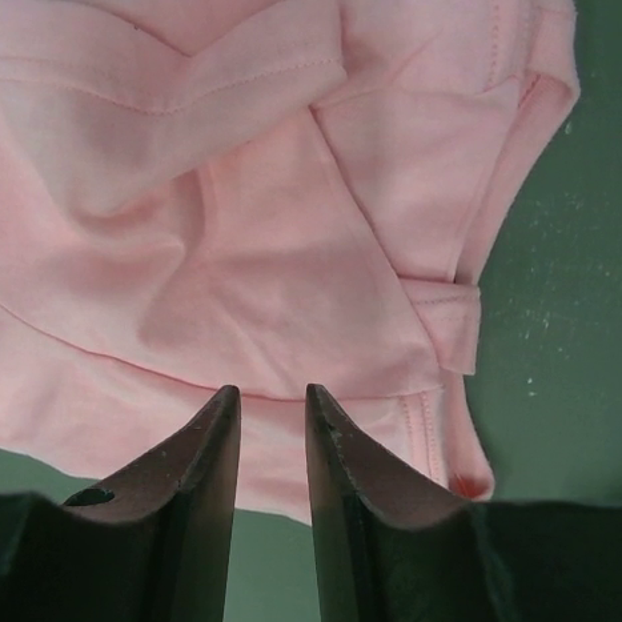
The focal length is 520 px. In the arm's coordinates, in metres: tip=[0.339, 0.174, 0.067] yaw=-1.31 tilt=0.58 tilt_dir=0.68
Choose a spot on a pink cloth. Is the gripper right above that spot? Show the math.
Pink cloth: at (135, 205)
Where the gripper would land: (300, 347)
Error right in the picture ≈ -0.052 m
Error up in the picture ≈ 0.048 m
Picture right, in the arm's axes = (cos(yaw), sin(yaw)) = (cos(-1.31), sin(-1.31)) = (0.258, -0.966)
Picture up, in the arm's axes = (-sin(yaw), cos(yaw)) = (0.966, 0.258)
Move = error right * picture right + error up * picture up = -0.052 * (0.258, -0.966) + 0.048 * (0.966, 0.258) = (0.033, 0.063) m
Target = tip + move = (0.339, 0.174) + (0.033, 0.063) = (0.372, 0.237) m
Length of the move = sqrt(0.033^2 + 0.063^2) = 0.071 m
Lined up (within 0.02 m)? 0.071 >= 0.02, so no
